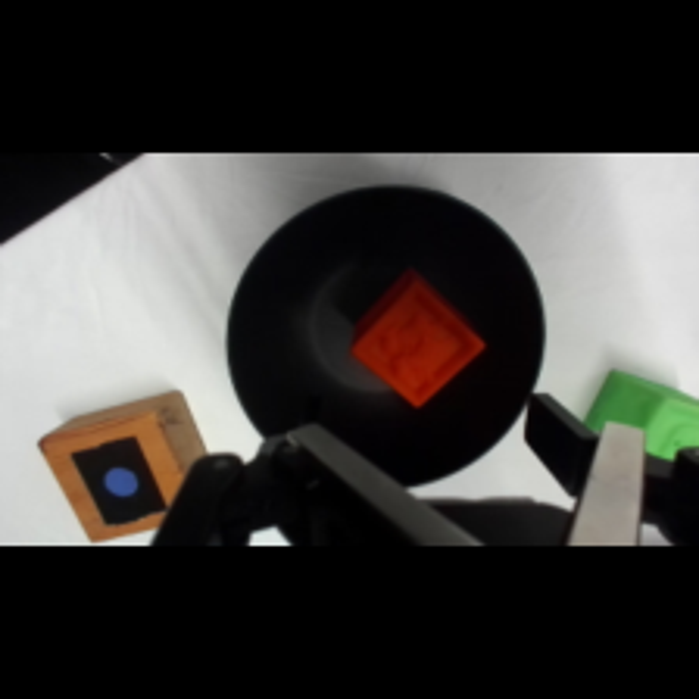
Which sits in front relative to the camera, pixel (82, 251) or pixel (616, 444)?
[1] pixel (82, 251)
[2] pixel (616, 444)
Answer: [2]
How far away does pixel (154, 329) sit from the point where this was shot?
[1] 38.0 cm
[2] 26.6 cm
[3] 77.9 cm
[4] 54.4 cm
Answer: [2]
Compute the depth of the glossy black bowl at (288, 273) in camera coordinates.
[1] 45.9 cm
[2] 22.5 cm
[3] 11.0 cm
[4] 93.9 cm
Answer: [2]
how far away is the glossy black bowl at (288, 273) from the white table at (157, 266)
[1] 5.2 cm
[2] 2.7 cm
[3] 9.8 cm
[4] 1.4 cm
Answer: [3]
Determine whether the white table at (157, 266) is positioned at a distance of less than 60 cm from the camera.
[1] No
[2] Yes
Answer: [2]
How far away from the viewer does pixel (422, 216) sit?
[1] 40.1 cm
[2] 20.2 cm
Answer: [2]
